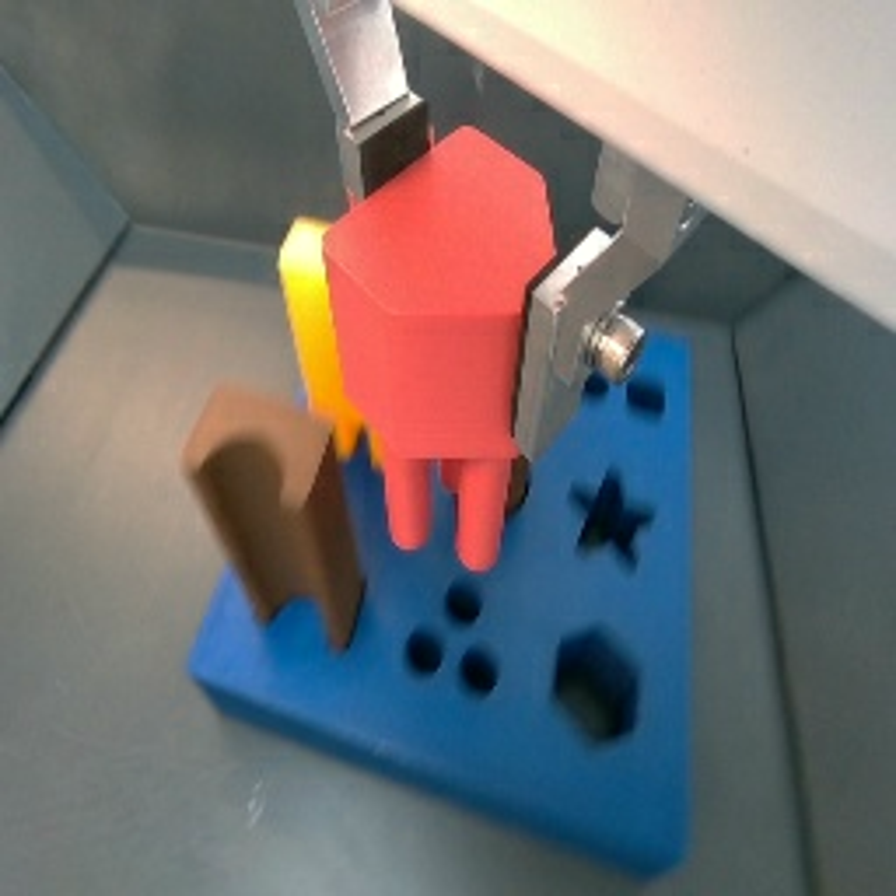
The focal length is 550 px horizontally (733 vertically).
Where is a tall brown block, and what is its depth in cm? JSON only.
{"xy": [267, 474], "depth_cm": 20.6}
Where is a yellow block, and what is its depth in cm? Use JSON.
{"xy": [302, 274], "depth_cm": 23.1}
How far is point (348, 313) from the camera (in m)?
0.133
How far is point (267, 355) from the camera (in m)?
0.412
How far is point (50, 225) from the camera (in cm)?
42.9
